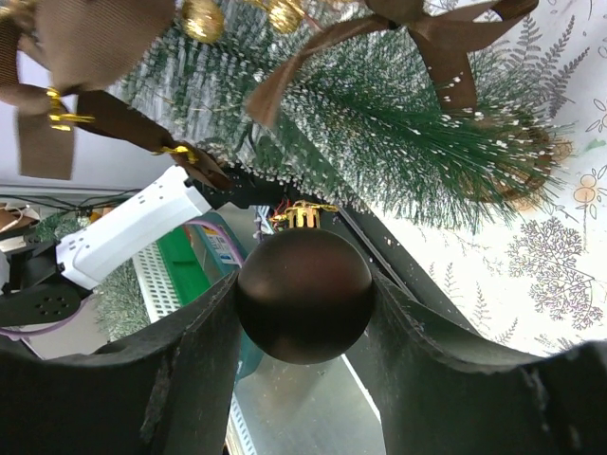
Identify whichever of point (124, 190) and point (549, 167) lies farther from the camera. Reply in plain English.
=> That's point (124, 190).
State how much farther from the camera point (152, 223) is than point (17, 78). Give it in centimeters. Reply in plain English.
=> Estimated 33 centimeters.
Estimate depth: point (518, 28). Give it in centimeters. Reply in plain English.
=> About 30 centimeters.
